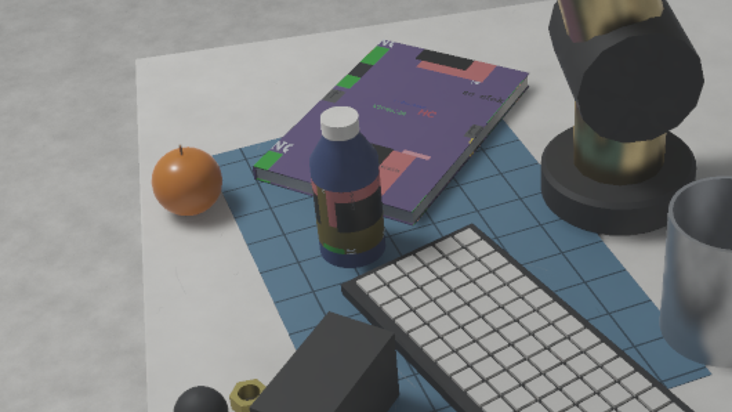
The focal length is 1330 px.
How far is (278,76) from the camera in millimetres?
1355

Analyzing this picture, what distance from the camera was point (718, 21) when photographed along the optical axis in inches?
54.20

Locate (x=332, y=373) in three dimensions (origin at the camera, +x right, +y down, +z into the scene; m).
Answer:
(-0.023, 0.116, 0.920)

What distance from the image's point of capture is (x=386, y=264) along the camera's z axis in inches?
42.70

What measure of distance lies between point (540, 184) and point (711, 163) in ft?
0.520

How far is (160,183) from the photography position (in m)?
1.151

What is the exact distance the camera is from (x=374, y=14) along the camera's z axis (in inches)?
113.66

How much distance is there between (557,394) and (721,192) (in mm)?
198

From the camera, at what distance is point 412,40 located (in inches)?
54.78

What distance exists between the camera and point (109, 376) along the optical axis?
81.06 inches

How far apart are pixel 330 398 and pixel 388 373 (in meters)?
0.070

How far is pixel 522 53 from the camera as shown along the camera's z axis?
4.448ft

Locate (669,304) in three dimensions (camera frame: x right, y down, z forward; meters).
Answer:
(0.225, 0.073, 0.987)

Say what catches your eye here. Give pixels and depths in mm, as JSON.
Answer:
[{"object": "nut", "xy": [245, 393], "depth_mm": 994}, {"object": "book", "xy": [405, 122], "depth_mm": 1243}, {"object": "bottle", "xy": [347, 192], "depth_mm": 1058}, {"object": "block", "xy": [325, 403], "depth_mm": 899}]
